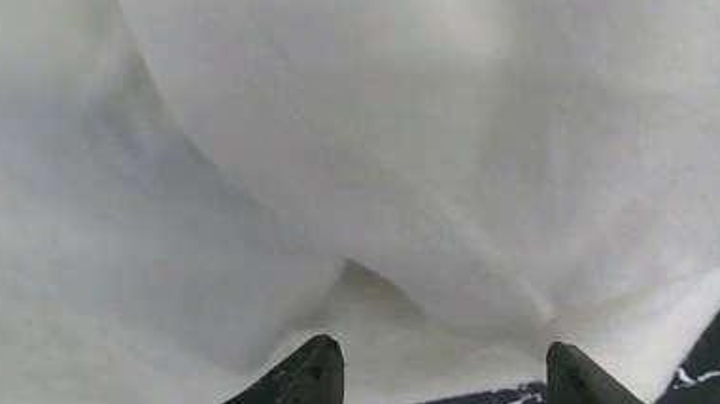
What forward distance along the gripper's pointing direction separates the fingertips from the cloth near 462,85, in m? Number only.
0.021
